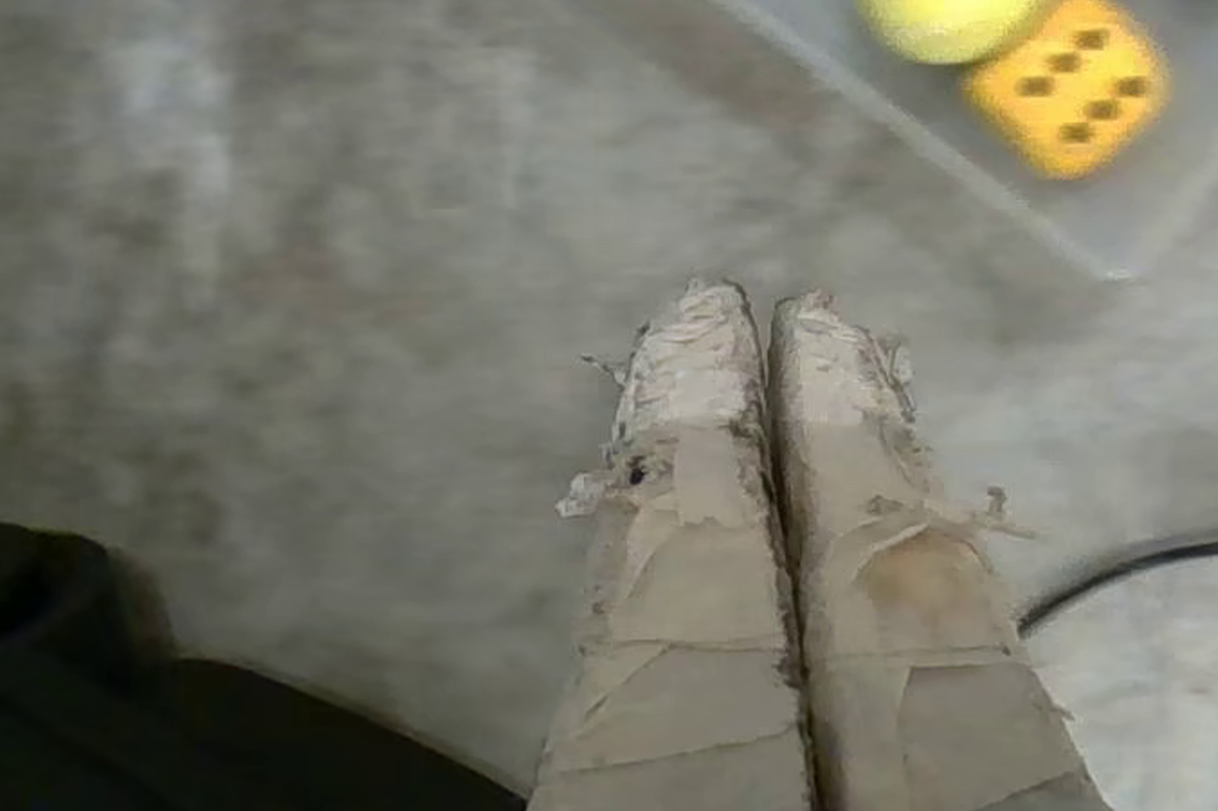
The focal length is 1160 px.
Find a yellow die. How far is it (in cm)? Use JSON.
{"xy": [1067, 92], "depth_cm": 38.4}
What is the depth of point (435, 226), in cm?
45.9
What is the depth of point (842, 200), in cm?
44.7
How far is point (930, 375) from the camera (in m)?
0.463
